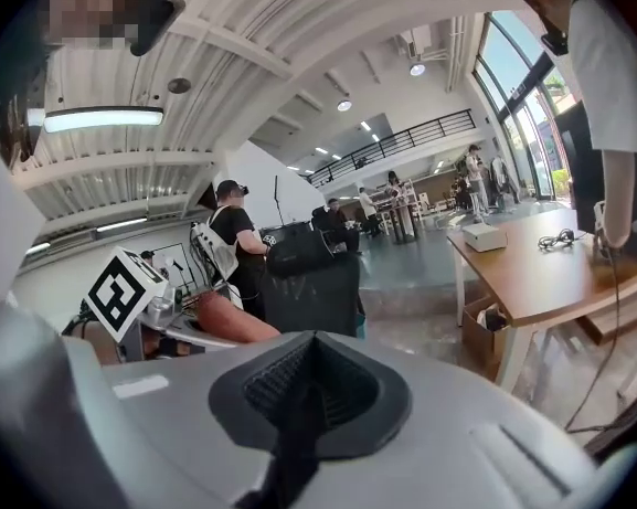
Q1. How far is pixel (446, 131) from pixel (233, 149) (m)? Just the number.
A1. 6.192

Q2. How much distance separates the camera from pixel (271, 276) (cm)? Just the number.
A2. 83.0

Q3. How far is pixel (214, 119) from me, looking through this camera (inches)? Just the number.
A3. 64.4

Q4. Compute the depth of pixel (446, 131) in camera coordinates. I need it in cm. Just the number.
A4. 378.6

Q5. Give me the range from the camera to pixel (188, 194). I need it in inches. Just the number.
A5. 126.0

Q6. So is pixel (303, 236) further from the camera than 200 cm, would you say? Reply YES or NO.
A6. NO

